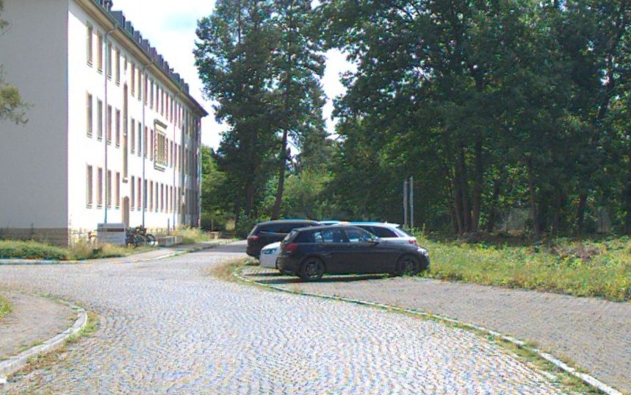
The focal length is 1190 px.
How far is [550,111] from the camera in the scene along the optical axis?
69251 millimetres

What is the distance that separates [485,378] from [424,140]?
68.1 metres

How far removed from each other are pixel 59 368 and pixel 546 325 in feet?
27.9

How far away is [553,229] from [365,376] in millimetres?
65119

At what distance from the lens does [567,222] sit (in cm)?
7804

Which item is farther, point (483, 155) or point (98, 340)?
point (483, 155)

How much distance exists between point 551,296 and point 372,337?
10604 millimetres

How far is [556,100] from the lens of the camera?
7243 cm

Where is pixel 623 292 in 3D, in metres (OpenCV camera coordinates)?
(6.33, 1.86, 24.27)

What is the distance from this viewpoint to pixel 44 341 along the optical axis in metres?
15.2

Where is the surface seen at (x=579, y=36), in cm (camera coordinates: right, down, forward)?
(1591, -920, 7128)

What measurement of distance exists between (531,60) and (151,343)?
184ft

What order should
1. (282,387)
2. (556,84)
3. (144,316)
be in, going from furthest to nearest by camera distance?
(556,84) > (144,316) > (282,387)

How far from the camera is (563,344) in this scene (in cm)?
1570

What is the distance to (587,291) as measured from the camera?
25.3m

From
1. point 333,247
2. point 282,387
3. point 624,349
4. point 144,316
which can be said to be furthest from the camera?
point 333,247

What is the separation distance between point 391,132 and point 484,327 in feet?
192

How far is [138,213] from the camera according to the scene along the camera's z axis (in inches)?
3102

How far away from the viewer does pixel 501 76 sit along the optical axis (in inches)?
2674

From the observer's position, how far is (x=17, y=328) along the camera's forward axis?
17.0 m

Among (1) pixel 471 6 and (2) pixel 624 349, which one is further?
(1) pixel 471 6

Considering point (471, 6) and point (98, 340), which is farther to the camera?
point (471, 6)

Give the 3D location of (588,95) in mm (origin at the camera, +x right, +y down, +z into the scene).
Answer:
(16858, -5977, 73047)
